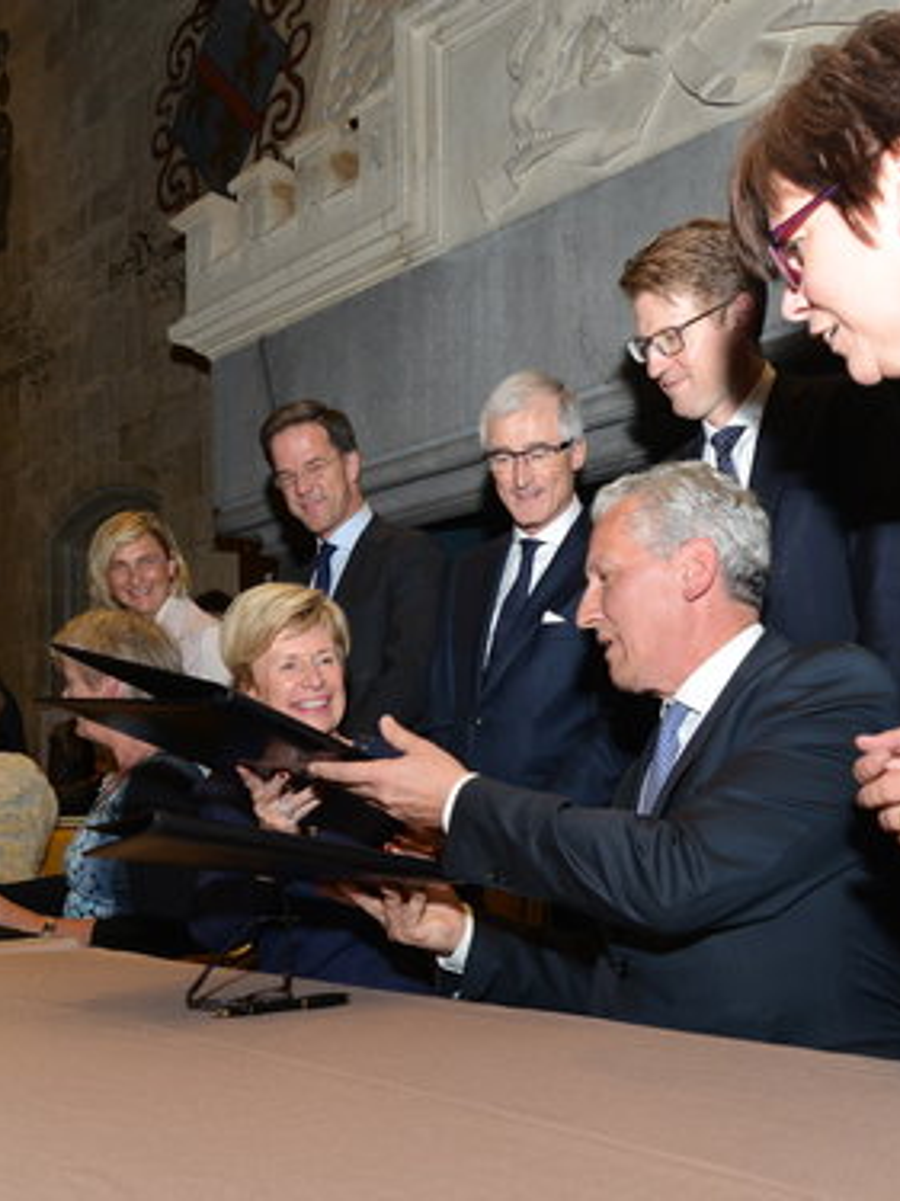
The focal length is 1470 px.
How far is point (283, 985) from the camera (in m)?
1.971
